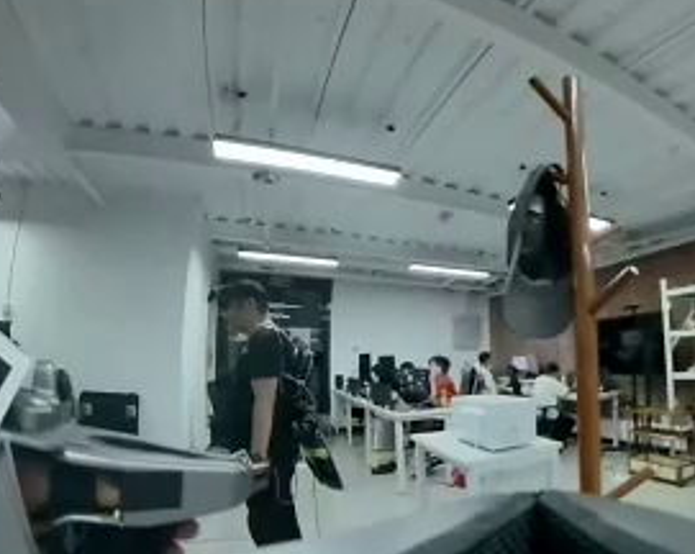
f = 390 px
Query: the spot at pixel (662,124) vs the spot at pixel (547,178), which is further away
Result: The spot at pixel (662,124).
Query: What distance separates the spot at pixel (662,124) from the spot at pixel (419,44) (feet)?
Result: 5.0 feet.
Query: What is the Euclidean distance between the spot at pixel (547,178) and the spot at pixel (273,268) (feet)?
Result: 18.5 feet.
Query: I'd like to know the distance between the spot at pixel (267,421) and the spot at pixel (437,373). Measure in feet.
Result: 8.7 feet.
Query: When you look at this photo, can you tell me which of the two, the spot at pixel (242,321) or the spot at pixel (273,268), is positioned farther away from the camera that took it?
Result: The spot at pixel (273,268).
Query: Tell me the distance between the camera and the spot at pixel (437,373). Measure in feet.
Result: 13.1 feet.
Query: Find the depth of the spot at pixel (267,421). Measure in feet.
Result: 5.5 feet.
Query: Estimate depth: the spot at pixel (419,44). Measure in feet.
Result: 6.4 feet.
